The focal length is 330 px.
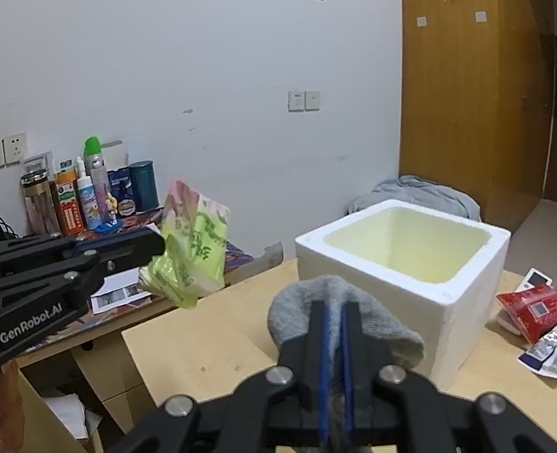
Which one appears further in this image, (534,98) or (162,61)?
(534,98)

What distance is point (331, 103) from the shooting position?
1.427 metres

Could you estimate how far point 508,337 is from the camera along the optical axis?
35.3cm

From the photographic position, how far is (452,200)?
4.910ft

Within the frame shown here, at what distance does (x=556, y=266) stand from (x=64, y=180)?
2.768 meters

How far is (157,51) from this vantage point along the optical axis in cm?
92.0

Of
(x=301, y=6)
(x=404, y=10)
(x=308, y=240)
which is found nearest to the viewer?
(x=308, y=240)

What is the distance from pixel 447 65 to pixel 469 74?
0.438 ft

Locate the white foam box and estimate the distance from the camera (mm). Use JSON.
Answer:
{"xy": [467, 290], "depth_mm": 221}

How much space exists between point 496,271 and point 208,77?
1.075 m

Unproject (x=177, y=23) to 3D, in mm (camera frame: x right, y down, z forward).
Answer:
(-370, -676, 920)

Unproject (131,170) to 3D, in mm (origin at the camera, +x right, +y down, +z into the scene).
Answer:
(-462, -169, 937)

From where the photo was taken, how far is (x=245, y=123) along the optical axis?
3.946 feet

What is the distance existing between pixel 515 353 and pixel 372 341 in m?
0.383

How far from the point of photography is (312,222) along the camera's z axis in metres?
1.572

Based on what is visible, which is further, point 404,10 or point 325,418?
point 404,10

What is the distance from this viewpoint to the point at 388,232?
41.3 cm

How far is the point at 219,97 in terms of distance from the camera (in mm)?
1108
